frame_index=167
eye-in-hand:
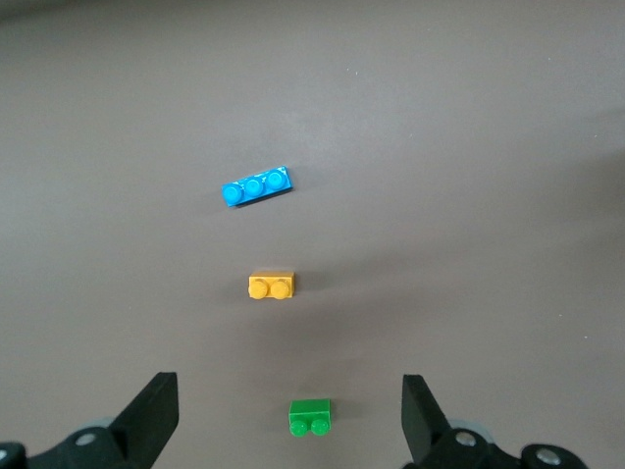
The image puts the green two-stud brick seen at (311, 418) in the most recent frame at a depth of 57cm.
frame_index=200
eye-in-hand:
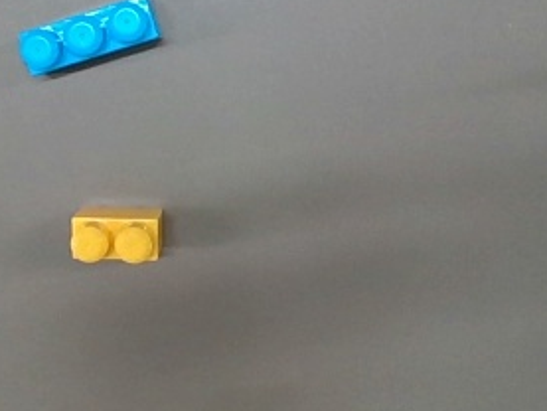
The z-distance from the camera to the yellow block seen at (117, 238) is 54cm.
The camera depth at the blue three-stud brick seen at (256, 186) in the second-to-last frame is 53cm.
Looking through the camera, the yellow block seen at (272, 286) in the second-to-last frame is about 54cm away.
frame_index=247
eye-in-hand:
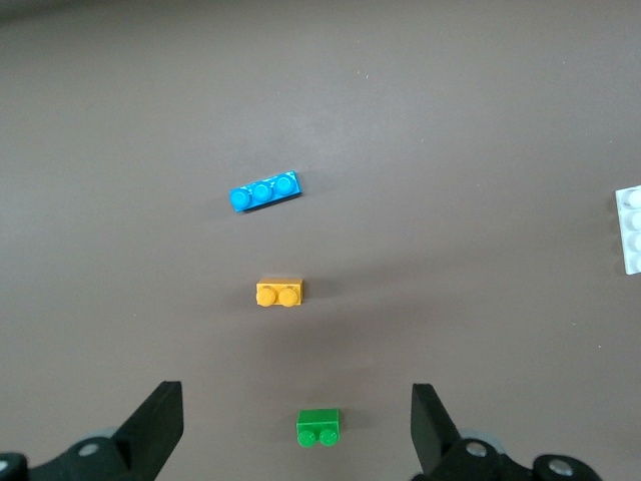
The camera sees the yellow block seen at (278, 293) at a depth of 55cm.
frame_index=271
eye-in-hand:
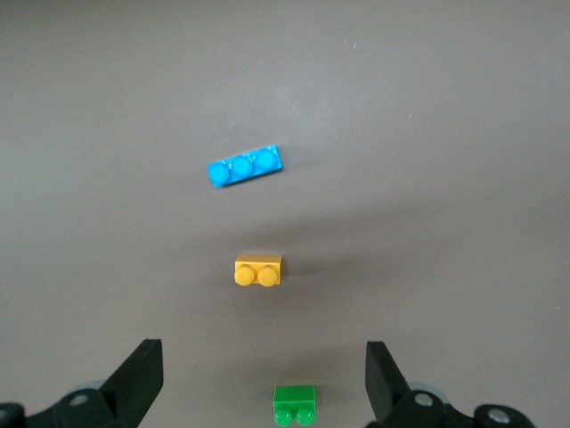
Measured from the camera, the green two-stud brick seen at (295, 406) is 51cm away.
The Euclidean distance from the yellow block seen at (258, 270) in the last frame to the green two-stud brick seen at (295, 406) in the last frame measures 21cm.
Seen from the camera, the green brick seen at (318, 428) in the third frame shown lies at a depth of 57cm.
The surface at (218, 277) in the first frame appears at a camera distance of 59cm.
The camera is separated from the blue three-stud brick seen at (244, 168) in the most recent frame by 44cm.
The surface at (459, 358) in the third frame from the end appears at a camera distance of 63cm.
